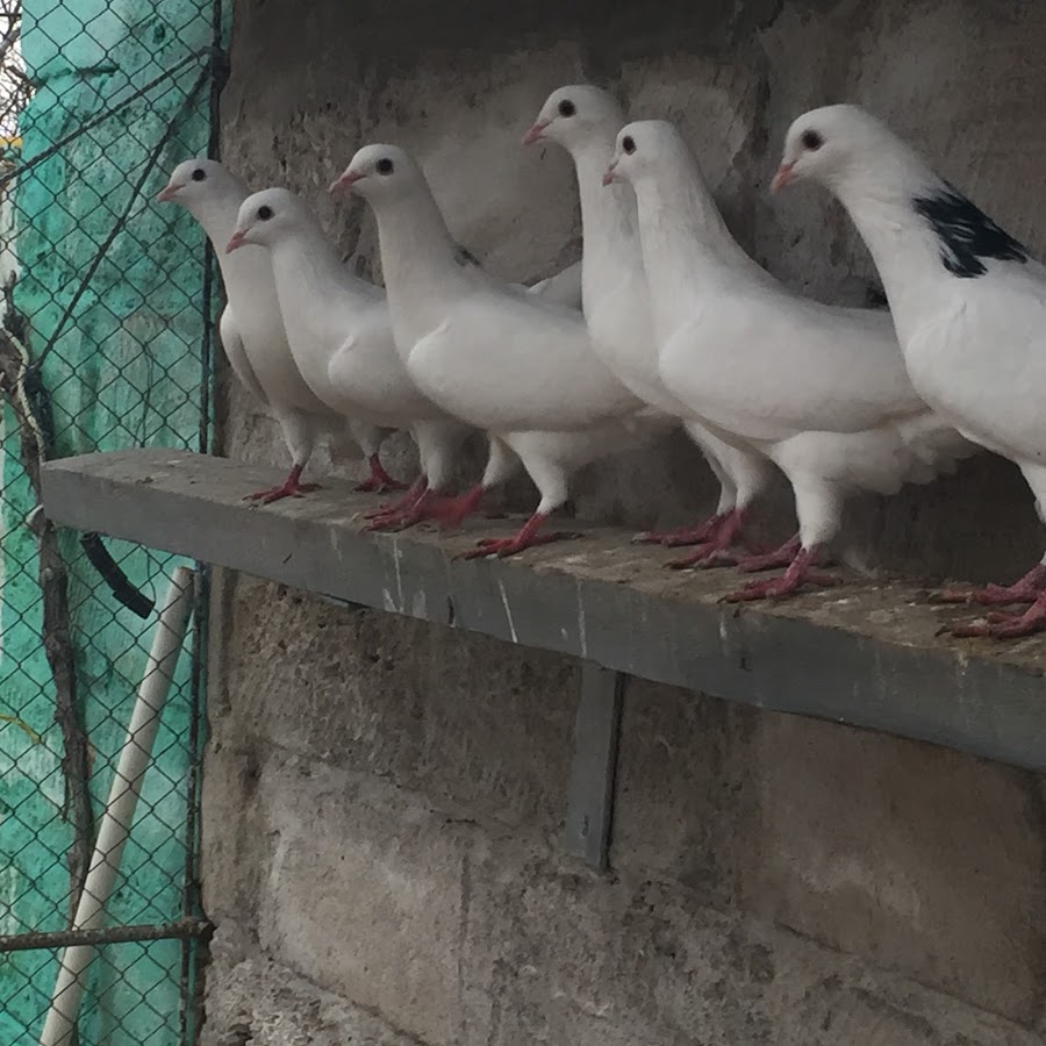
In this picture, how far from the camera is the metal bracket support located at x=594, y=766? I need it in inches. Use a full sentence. From the lens, the metal bracket support located at x=594, y=766 is about 53.1 inches away.
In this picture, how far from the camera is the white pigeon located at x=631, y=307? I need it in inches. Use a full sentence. From the lens, the white pigeon located at x=631, y=307 is about 43.8 inches away.
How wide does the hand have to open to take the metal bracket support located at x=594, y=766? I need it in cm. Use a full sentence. The metal bracket support located at x=594, y=766 is roughly 2.6 centimetres across.
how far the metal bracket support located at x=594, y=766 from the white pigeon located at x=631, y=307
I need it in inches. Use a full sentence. A straight line from the metal bracket support located at x=594, y=766 to the white pigeon located at x=631, y=307 would be 13.9 inches long.
